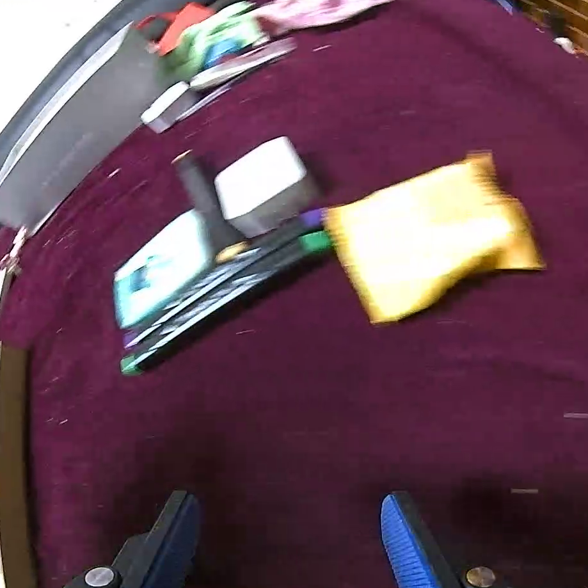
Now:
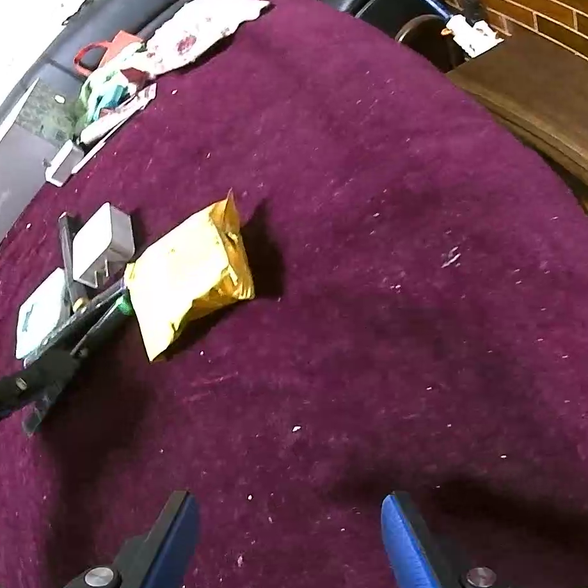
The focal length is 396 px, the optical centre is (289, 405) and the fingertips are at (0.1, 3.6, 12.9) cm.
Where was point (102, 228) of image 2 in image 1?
[281, 163]
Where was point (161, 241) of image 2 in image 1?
[392, 187]
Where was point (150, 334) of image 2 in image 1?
[378, 288]
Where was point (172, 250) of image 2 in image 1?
[417, 198]
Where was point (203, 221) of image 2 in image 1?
[466, 173]
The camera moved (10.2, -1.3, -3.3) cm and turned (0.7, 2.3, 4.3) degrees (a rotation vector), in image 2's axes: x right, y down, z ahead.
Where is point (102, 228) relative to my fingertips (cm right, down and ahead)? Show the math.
In image 1: (281, 163)
Lens distortion: too large to triangulate
Depth ≈ 22.8 cm
Right of the camera ≈ -12.7 cm
Down from the camera ≈ -12.0 cm
From the fingertips = (right, down, depth) − fingertips = (-12.7, -12.0, 22.8) − (0.1, 3.6, 12.9) = (-12.8, -15.6, 9.9) cm
Between the fingers? no
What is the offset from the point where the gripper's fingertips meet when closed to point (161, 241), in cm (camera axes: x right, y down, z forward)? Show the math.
In image 1: (392, 187)
Lens distortion: too large to triangulate
Depth ≈ 18.3 cm
Right of the camera ≈ -6.5 cm
Down from the camera ≈ -8.4 cm
From the fingertips = (right, down, depth) − fingertips = (-6.5, -8.4, 18.3) − (0.1, 3.6, 12.9) = (-6.6, -12.0, 5.4) cm
Between the fingers? no
